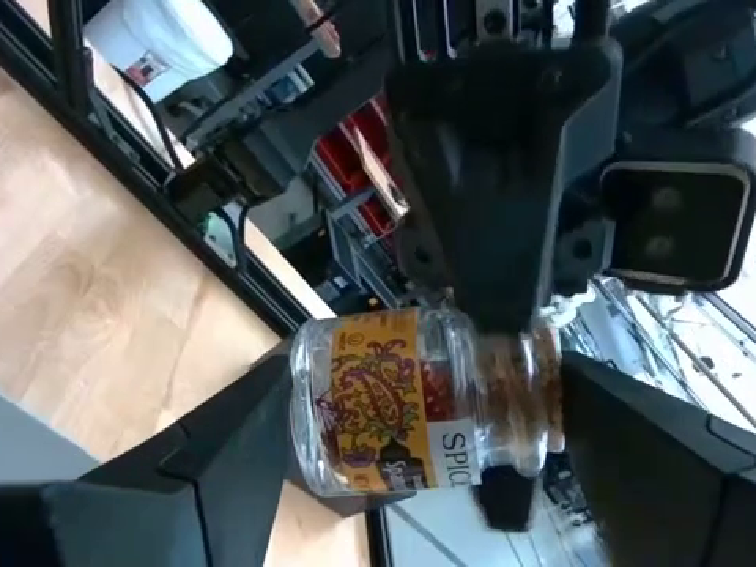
In the camera's picture, would you move the gripper up or down to point at the yellow label at 386,462?
Answer: down
How much space is there between your fingertips and the jar at 424,396 (m)?
Answer: 0.01
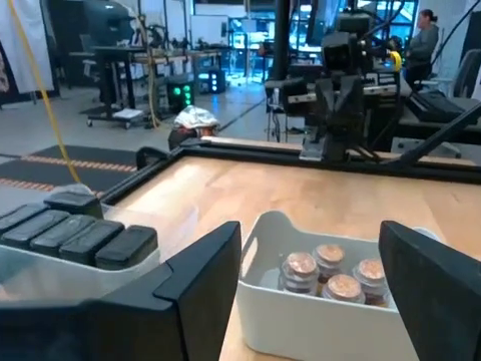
In the camera's picture, would you move the gripper up or down to point at the small round jar at 299,270?
Answer: down
How much space is there between your fingertips and the white bin at 301,327 (m)?
Answer: 0.19
